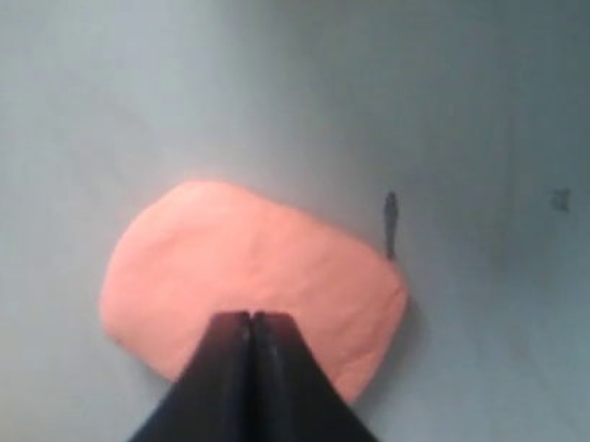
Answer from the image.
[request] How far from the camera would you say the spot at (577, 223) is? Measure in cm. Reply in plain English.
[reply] It's about 14.1 cm away.
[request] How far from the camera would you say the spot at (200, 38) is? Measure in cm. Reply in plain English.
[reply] It's about 12.9 cm away.
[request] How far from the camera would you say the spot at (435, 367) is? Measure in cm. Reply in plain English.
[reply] It's about 15.1 cm away.
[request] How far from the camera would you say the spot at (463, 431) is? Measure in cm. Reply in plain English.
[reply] It's about 15.5 cm away.
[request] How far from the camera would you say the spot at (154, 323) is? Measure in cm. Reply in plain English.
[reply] It's about 13.3 cm away.
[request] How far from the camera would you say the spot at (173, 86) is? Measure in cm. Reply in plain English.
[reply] It's about 13.2 cm away.
